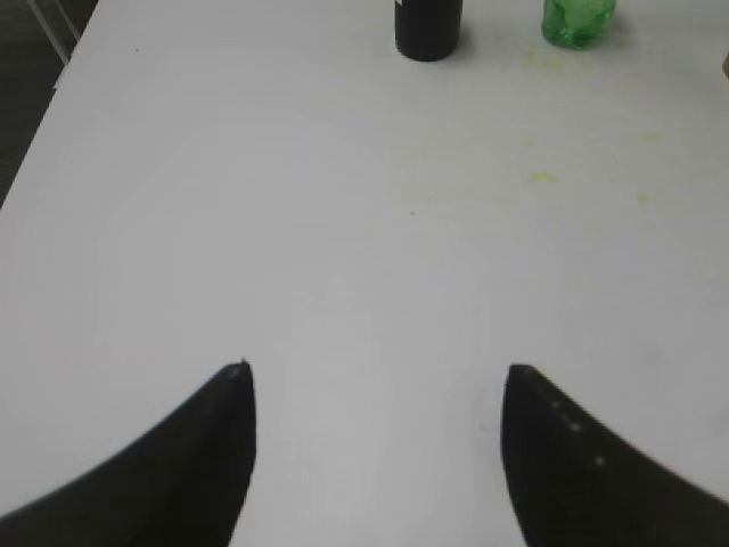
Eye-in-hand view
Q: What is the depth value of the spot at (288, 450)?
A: 0.33 m.
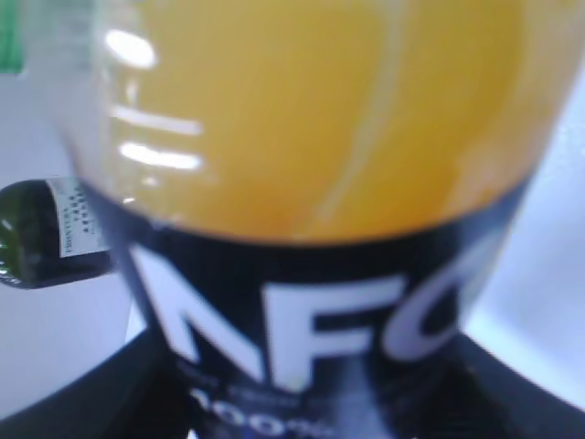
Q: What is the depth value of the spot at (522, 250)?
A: 0.20 m.
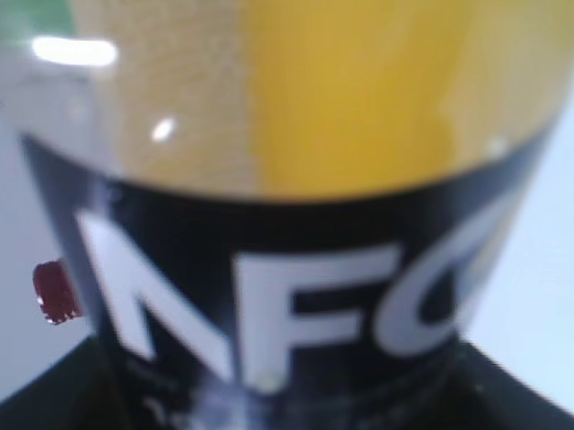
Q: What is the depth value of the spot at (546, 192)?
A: 0.27 m.
